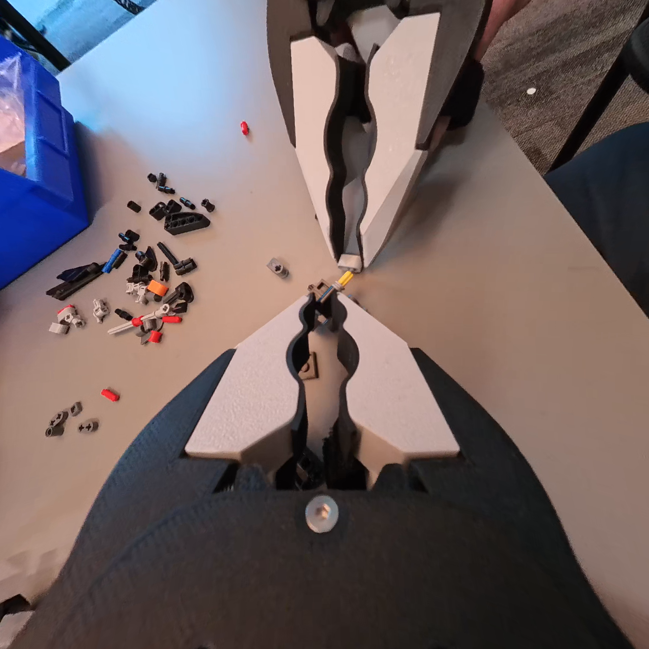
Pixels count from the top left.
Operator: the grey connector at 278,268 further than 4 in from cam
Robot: yes
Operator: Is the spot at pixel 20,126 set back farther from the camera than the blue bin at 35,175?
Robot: yes
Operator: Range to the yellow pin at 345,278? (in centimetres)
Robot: 15.3 cm from the camera.
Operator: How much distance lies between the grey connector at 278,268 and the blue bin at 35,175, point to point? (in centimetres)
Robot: That's roughly 21.8 cm.
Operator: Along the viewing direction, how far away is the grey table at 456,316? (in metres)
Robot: Around 0.148 m.
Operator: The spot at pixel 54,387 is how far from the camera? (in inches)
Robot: I'd estimate 8.9 in.
